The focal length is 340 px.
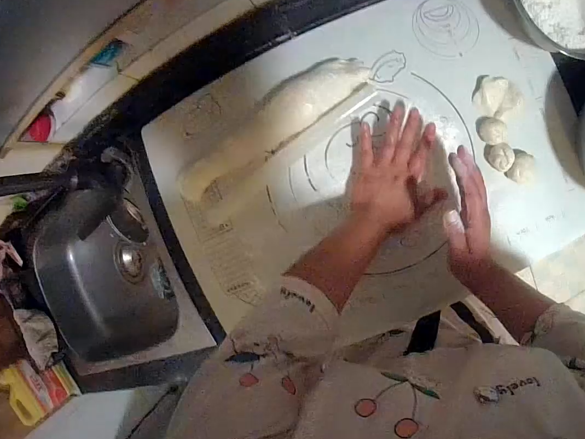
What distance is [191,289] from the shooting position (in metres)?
0.54

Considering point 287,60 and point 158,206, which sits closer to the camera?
point 287,60

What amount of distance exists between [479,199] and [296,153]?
24.9 cm

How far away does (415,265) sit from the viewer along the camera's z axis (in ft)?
1.48

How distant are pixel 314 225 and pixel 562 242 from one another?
37.9cm

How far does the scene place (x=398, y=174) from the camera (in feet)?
1.30

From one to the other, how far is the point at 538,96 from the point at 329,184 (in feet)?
1.10

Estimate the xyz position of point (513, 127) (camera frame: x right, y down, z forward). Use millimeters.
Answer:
(300, -127, 378)

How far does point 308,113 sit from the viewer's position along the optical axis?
0.42m

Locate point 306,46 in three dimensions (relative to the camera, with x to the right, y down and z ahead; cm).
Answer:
(0.9, -24.4, 43.6)

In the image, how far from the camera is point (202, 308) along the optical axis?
1.759 ft

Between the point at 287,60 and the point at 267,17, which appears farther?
the point at 287,60

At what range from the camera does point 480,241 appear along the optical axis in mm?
317

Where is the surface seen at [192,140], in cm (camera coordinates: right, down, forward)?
(-15.8, -11.5, 49.1)

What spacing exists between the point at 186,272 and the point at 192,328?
0.10 m

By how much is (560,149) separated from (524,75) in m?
0.12

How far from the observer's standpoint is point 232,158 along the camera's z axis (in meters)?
0.48

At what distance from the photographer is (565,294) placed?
3.531 ft

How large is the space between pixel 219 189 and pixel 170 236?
5.07 inches

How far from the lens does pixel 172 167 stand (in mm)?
506
